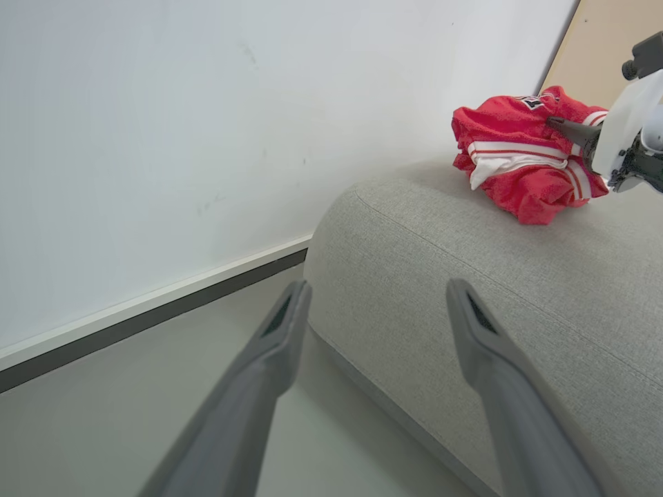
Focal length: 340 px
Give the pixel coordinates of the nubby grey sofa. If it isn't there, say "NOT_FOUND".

(548, 310)

